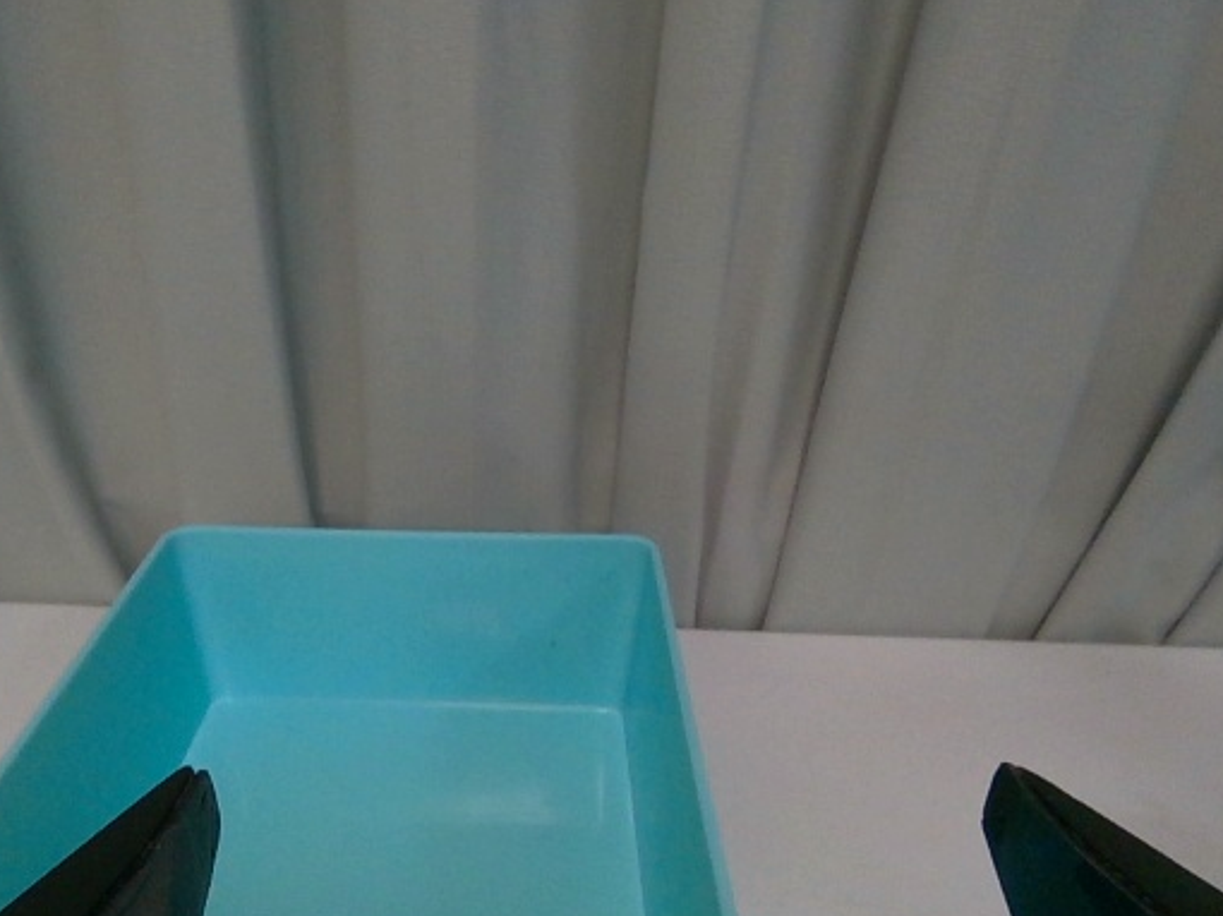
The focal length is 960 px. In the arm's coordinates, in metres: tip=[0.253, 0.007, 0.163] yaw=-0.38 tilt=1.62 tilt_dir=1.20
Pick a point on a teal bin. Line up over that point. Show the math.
Teal bin: pixel (682, 780)
Going straight down, the gripper lands: below the picture
Gap right in the picture ≈ 0.057 m
Gap up in the picture ≈ 0.183 m
Picture right, in the arm's axes = (cos(yaw), sin(yaw)) = (cos(-0.38), sin(-0.38)) = (0.929, -0.371)
Picture up, in the arm's axes = (-sin(yaw), cos(yaw)) = (0.371, 0.929)
Move = gap right * picture right + gap up * picture up = 0.057 * (0.929, -0.371) + 0.183 * (0.371, 0.929) = (0.121, 0.149) m
New position = tip + move = (0.253, 0.007) + (0.121, 0.149) = (0.374, 0.156) m
Distance to move = sqrt(0.121^2 + 0.149^2) = 0.192 m
Lined up before the move (within 0.02 m)? 0.192 >= 0.02, so no
